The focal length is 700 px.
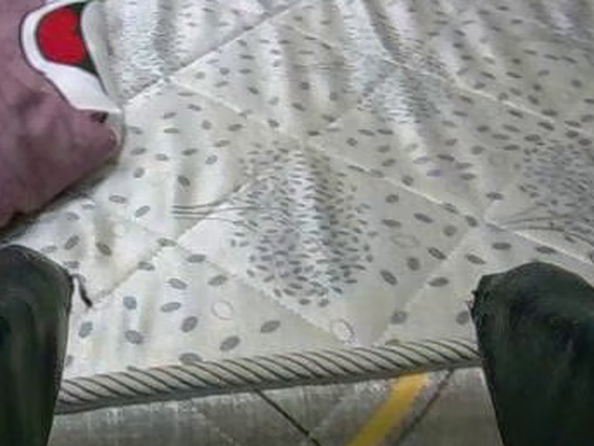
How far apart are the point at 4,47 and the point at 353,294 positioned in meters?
0.223

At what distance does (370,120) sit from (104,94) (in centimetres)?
14.2

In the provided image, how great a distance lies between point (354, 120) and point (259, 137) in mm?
55

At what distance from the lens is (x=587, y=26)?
489mm

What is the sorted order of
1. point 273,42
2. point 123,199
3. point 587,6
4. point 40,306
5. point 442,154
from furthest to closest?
point 587,6 → point 273,42 → point 442,154 → point 123,199 → point 40,306

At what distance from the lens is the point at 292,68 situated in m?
0.421

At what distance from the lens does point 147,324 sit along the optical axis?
0.269 metres

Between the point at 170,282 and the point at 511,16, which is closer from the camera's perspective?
the point at 170,282

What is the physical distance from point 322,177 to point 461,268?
0.266 ft

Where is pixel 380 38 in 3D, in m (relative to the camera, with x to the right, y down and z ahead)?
(0.052, -0.115, 0.455)

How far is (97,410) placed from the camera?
243 millimetres

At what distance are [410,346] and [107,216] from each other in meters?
0.143

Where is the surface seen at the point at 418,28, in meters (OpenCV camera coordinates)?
(0.077, -0.125, 0.469)

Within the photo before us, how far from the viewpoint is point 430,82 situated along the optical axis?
42.1 centimetres

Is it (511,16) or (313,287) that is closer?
(313,287)

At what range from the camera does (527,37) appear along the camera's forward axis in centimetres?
46.9

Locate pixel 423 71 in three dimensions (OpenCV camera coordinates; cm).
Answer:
(7.4, -8.9, 43.0)

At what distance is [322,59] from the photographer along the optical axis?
1.419 feet

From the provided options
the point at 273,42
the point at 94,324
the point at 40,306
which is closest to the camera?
the point at 40,306

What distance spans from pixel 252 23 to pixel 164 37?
5.9cm

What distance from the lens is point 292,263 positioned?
0.990 feet

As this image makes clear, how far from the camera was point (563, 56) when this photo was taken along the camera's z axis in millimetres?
456

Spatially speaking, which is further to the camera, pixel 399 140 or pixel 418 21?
pixel 418 21
